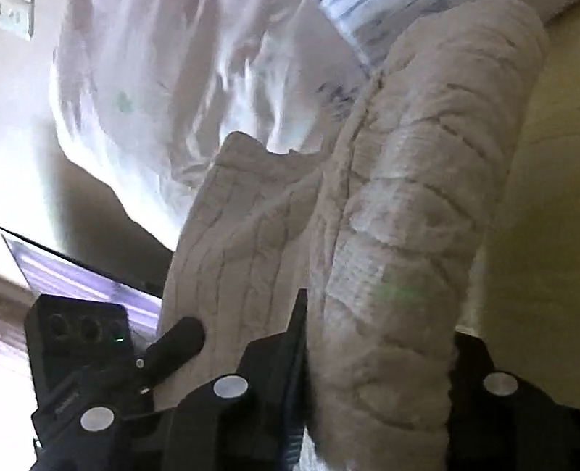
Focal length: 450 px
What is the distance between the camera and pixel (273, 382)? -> roughly 9.6 cm
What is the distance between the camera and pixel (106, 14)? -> roughly 34.4 cm
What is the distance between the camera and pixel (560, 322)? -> roughly 14.6 cm
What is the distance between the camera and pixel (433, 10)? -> roughly 19.7 cm
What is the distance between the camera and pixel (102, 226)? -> roughly 113.4 cm
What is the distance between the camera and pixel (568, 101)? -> roughly 17.0 cm
